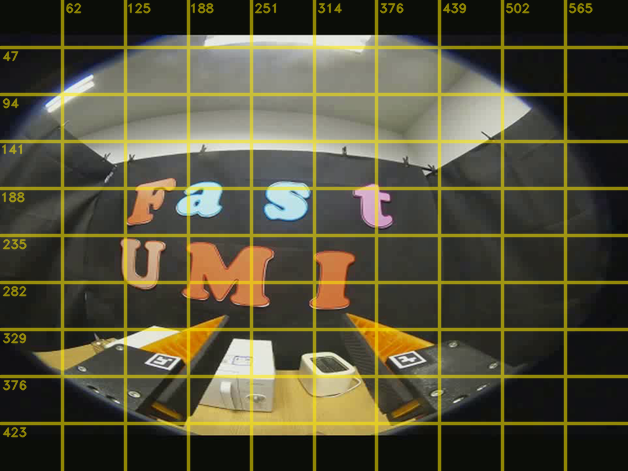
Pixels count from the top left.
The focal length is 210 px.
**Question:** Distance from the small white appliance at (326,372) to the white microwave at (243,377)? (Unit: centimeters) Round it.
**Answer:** about 30 cm

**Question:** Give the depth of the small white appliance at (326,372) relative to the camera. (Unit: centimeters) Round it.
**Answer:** about 51 cm

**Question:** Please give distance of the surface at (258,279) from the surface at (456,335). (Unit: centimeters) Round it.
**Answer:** about 95 cm

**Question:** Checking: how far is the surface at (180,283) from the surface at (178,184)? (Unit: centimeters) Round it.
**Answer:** about 56 cm

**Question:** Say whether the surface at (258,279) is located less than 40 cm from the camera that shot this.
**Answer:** no

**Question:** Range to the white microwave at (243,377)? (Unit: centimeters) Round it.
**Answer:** about 32 cm

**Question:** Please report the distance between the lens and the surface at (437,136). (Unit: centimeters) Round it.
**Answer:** about 119 cm

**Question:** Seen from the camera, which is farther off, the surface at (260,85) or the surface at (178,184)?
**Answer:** the surface at (260,85)

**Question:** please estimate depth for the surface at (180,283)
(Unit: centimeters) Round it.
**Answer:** about 74 cm

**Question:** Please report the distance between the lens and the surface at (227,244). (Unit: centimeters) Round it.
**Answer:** about 82 cm

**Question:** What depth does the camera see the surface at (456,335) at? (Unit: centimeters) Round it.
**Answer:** about 71 cm

